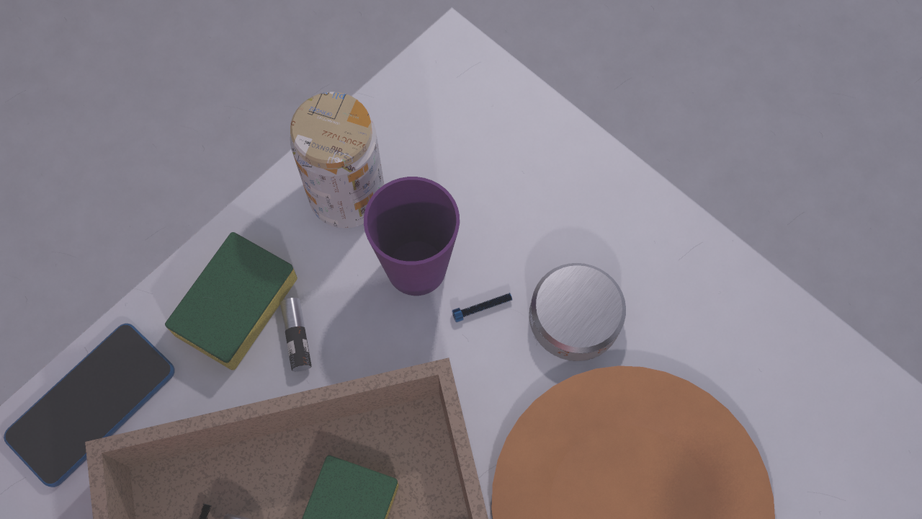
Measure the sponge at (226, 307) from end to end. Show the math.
True size ≈ 10.8 cm
Edge pixels: (197, 350), (266, 250)
Apparent size = √((266 − 197)² + (350 − 250)²) = 121 px
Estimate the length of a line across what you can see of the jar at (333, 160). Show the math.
True size ≈ 7.0 cm
Edge pixels: (300, 172), (378, 146)
Apparent size = √((378 − 300)² + (172 − 146)²) = 82 px
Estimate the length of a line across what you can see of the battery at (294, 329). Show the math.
True size ≈ 6.8 cm
Edge pixels: (289, 298), (302, 370)
Apparent size = √((302 − 289)² + (370 − 298)²) = 73 px
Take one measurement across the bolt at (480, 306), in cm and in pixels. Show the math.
True size ≈ 5.8 cm
Edge pixels: (453, 316), (512, 296)
Apparent size = √((512 − 453)² + (316 − 296)²) = 62 px
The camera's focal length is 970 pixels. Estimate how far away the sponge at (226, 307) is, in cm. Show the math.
Depth = focal length × true size / apparent size = 970 × 10.8 / 121 = 86.6 cm
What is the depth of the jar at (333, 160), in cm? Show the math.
Depth = focal length × true size / apparent size = 970 × 7.0 / 82 = 82.8 cm
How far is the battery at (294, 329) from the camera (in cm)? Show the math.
Depth = focal length × true size / apparent size = 970 × 6.8 / 73 = 90.4 cm
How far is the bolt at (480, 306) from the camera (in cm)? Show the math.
Depth = focal length × true size / apparent size = 970 × 5.8 / 62 = 90.7 cm
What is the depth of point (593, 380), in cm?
86.2
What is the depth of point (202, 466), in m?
0.84
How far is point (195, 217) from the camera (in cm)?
160.8
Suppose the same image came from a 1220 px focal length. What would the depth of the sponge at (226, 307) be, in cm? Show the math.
Depth = focal length × true size / apparent size = 1220 × 10.8 / 121 = 108.9 cm
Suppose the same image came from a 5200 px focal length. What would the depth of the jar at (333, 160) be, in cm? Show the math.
Depth = focal length × true size / apparent size = 5200 × 7.0 / 82 = 443.9 cm
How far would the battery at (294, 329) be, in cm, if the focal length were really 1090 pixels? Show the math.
Depth = focal length × true size / apparent size = 1090 × 6.8 / 73 = 101.5 cm
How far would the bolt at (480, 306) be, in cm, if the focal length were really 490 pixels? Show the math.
Depth = focal length × true size / apparent size = 490 × 5.8 / 62 = 45.8 cm
